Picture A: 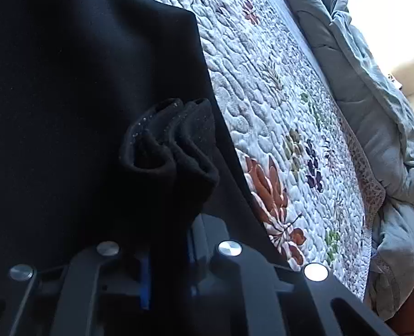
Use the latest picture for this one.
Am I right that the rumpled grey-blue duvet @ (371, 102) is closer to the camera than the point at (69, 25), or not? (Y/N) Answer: N
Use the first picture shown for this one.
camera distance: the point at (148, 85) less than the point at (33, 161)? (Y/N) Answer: N
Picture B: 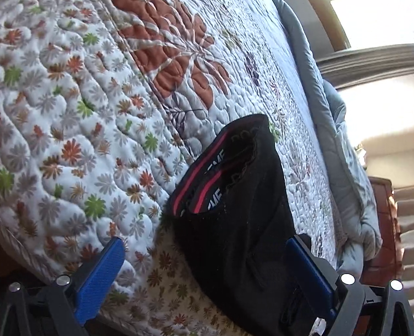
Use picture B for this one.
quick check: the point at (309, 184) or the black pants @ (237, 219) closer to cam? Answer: That's the black pants @ (237, 219).
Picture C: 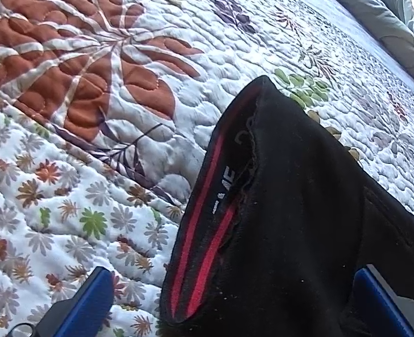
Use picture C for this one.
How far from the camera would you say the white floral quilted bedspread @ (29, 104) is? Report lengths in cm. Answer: The white floral quilted bedspread @ (29, 104) sits about 14.6 cm away.
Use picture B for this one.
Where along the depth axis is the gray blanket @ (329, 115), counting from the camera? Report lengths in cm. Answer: I'd say 94.2 cm.
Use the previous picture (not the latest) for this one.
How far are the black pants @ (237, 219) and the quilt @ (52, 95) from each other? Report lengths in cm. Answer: About 15.3 cm apart.
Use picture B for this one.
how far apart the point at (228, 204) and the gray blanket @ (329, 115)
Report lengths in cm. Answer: I get 110.2 cm.
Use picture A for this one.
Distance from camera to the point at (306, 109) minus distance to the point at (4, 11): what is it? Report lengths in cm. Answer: 38.7 cm behind.
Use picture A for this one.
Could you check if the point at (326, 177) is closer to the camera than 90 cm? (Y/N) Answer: Y
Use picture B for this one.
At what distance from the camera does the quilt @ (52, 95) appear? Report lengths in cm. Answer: 8.9 cm, roughly.
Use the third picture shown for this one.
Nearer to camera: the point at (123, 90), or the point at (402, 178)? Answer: That would be the point at (123, 90).
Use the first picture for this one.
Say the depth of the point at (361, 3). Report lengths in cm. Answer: Approximately 145.1 cm.
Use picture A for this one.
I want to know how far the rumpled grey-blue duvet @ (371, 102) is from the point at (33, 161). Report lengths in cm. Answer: About 87.0 cm.
